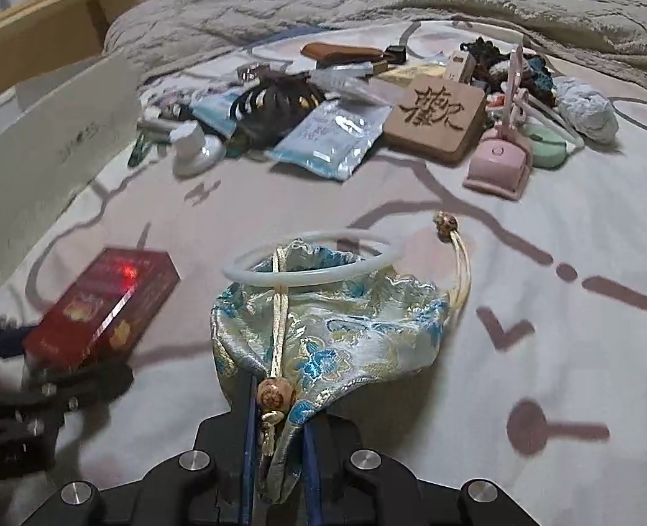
**Measure the spot at pixel <347, 176> to the spot at pixel <206, 189>, straight line. In cm, please. No need to be exact.**
11

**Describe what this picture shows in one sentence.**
A black gripper holds a shiny floral drawstring pouch with a pale ring resting on it, with a red box to the left and an assortment of small items behind.

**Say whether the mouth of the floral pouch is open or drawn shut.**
Open

**What is the true 3D distance from the brocade pouch located at <336, 328> to the spot at pixel <23, 483>, in cm? No need to be exact.**
17

**In this picture, how far from the camera is the brocade pouch located at <336, 328>, in cm? No need to be exact.**
12

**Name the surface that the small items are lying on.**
A bed with a patterned sheet

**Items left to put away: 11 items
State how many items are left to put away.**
11 items

